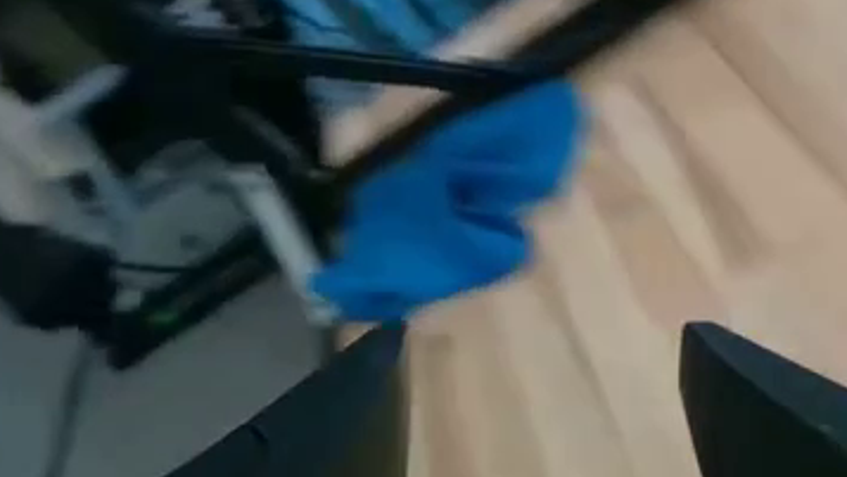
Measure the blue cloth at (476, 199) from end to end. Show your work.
Real size ≈ 24.0 cm
Edge pixels: (316, 280), (575, 150)
Size in the image = √((575 − 316)² + (280 − 150)²) = 290 px
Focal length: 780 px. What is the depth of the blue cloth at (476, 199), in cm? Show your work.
Distance = focal length × real size ÷ size in the image = 780 × 24.0 ÷ 290 = 64.6 cm
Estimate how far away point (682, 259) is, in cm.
49.7
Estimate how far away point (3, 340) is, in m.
2.999
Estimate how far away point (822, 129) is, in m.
0.500
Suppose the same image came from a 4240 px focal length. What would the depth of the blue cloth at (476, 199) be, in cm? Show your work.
Distance = focal length × real size ÷ size in the image = 4240 × 24.0 ÷ 290 = 350.9 cm
